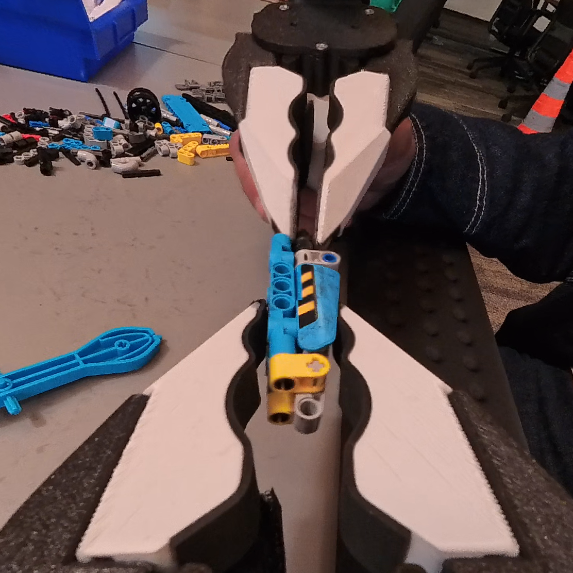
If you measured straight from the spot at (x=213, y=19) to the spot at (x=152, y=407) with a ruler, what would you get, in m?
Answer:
Approximately 0.896 m.
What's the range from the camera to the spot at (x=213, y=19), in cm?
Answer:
The spot at (x=213, y=19) sits about 83.4 cm away.
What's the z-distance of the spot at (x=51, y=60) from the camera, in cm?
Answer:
Looks like 48.8 cm.
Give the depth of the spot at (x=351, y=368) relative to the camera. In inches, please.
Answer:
3.9 in, roughly.
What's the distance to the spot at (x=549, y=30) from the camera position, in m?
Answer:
It's about 3.302 m away.
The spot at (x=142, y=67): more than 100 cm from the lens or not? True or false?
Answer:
False
